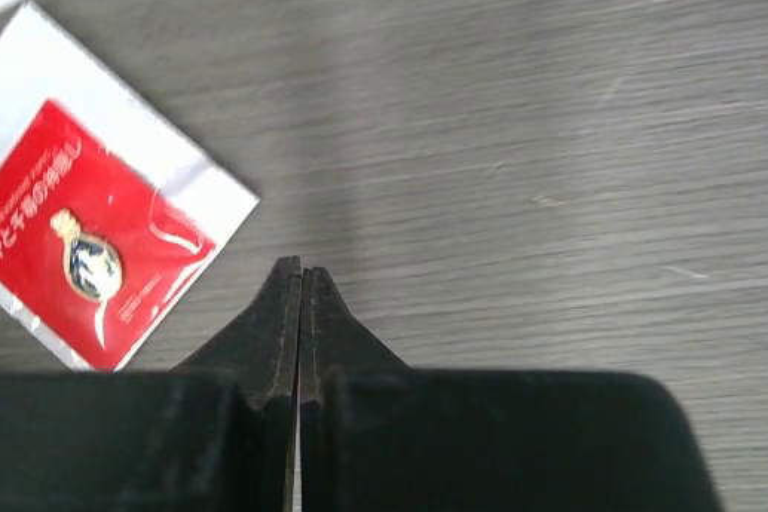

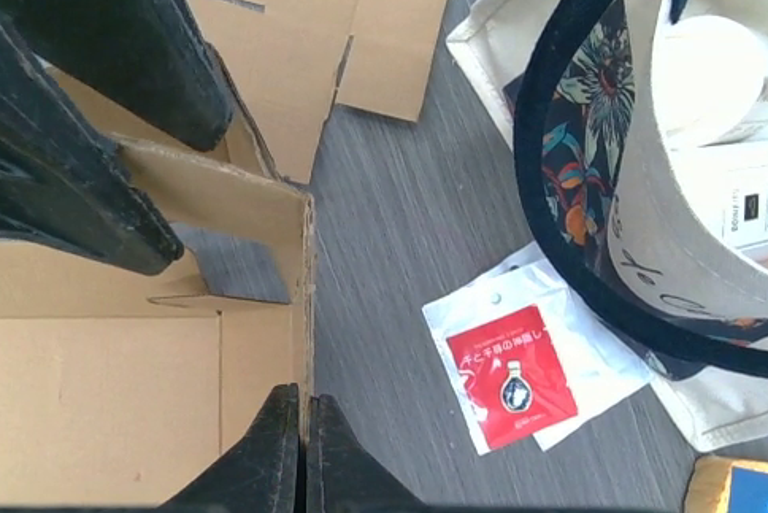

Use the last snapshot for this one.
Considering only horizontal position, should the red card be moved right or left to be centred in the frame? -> Left
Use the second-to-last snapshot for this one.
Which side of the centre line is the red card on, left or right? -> Left
